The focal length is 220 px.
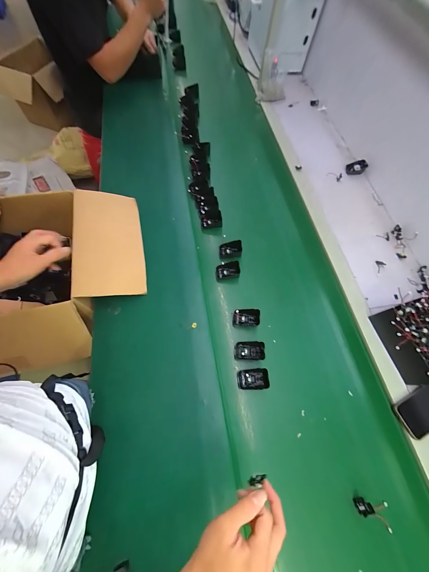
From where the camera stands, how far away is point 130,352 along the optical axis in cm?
55.6

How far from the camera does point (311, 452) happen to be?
0.50 metres

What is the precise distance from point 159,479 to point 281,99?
4.745 ft

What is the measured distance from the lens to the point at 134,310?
0.58 m

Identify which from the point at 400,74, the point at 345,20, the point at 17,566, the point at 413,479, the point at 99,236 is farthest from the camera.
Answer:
the point at 400,74

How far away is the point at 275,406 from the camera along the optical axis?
0.55m

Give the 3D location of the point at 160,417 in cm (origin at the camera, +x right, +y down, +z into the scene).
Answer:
(-13.2, 31.5, 52.7)

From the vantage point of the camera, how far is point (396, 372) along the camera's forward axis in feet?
1.80

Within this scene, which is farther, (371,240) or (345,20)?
(345,20)

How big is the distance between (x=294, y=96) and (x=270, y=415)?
137.0 cm

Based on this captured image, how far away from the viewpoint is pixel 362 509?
437mm

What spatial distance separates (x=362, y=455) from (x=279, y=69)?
1464 mm

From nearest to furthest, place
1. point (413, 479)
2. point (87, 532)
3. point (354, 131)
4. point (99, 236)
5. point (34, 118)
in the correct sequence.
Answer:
point (87, 532) < point (413, 479) < point (99, 236) < point (354, 131) < point (34, 118)

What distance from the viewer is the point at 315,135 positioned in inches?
39.25

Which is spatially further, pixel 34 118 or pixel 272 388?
pixel 34 118

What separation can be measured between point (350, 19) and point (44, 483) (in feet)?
4.93

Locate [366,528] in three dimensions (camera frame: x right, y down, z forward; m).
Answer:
(0.299, 0.478, 0.436)

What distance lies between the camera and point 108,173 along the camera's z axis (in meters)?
1.38

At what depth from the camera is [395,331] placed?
51.7 cm

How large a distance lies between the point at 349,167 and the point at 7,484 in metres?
1.18

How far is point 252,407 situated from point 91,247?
0.67 metres

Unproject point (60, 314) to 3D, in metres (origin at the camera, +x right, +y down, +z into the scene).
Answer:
(-0.368, 0.068, 0.522)

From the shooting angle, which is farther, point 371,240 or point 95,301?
point 371,240
